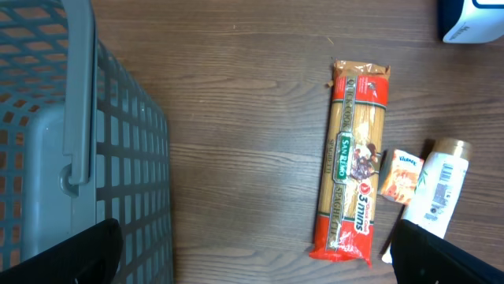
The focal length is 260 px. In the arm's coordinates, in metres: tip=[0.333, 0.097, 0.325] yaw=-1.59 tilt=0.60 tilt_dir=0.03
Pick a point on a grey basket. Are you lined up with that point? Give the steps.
Grey basket: at (84, 156)
Where the gripper would land if lowered straight down: (258, 191)
Offset right in the picture ≈ -0.106 m
Offset up in the picture ≈ 0.032 m
Picture right, in the arm's axes = (cos(yaw), sin(yaw)) = (cos(-1.59), sin(-1.59)) = (-0.019, -1.000)
Picture up, in the arm's axes = (-sin(yaw), cos(yaw)) = (1.000, -0.019)
Move = offset right · picture right + offset up · picture up = -0.106 · (-0.019, -1.000) + 0.032 · (1.000, -0.019) = (0.034, 0.105) m
Goal = tip + move = (0.333, 0.097) + (0.034, 0.105) = (0.367, 0.202) m
Length of the move = √(0.034² + 0.105²) = 0.110 m
Lined up (within 0.02 m)? 0.110 ≥ 0.02, so no
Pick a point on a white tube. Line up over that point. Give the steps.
White tube: at (429, 210)
Where the gripper would land if lowered straight down: (258, 191)
Offset right in the picture ≈ 0.254 m
Offset up in the picture ≈ -0.024 m
Picture right, in the arm's axes = (cos(yaw), sin(yaw)) = (cos(-1.59), sin(-1.59)) = (-0.019, -1.000)
Picture up, in the arm's axes = (-sin(yaw), cos(yaw)) = (1.000, -0.019)
Move = offset right · picture right + offset up · picture up = 0.254 · (-0.019, -1.000) + (-0.024) · (1.000, -0.019) = (-0.029, -0.254) m
Goal = tip + move = (0.333, 0.097) + (-0.029, -0.254) = (0.304, -0.157) m
Length of the move = √((-0.029)² + (-0.254)²) = 0.256 m
Already lined up (within 0.02 m)? 0.256 ≥ 0.02, so no
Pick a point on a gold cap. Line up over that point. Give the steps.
Gold cap: at (457, 148)
Where the gripper would land if lowered straight down: (258, 191)
Offset right in the picture ≈ 0.290 m
Offset up in the picture ≈ 0.066 m
Picture right, in the arm's axes = (cos(yaw), sin(yaw)) = (cos(-1.59), sin(-1.59)) = (-0.019, -1.000)
Picture up, in the arm's axes = (-sin(yaw), cos(yaw)) = (1.000, -0.019)
Move = offset right · picture right + offset up · picture up = 0.290 · (-0.019, -1.000) + 0.066 · (1.000, -0.019) = (0.060, -0.291) m
Goal = tip + move = (0.333, 0.097) + (0.060, -0.291) = (0.393, -0.194) m
Length of the move = √(0.060² + (-0.291)²) = 0.297 m
Already lined up (within 0.02 m)? 0.297 ≥ 0.02, so no
